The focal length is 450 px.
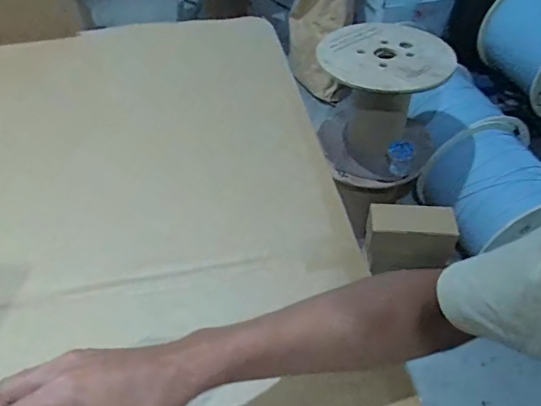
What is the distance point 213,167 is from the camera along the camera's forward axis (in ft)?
2.408

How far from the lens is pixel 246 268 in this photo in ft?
1.721

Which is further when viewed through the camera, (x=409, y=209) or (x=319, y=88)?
(x=319, y=88)

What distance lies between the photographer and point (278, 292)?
51.6cm

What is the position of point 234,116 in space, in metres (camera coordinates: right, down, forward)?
(-0.057, -0.136, 0.720)

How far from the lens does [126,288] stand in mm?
510

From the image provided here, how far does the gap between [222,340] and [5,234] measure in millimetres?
371

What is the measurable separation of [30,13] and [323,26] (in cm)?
125.1

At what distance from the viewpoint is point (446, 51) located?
1275 mm

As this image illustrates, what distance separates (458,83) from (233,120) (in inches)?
41.48

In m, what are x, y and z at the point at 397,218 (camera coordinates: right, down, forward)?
(0.319, 0.039, 1.147)

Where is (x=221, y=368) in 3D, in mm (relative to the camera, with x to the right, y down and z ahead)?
(-36, 120, 330)

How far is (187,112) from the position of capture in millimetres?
717

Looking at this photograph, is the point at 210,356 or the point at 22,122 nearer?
the point at 210,356

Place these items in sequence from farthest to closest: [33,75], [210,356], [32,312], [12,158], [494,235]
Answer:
[494,235] > [33,75] > [12,158] > [32,312] > [210,356]

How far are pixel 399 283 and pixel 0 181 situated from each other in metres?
0.561

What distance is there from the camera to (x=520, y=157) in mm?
1289

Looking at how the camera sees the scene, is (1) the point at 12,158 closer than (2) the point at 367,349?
No

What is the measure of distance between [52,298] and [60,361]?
20.2 centimetres

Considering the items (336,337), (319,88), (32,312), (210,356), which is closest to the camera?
(210,356)

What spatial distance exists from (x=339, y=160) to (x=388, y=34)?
14.33 inches

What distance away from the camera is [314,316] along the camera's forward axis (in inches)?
15.05

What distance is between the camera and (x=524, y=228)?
43.90 inches
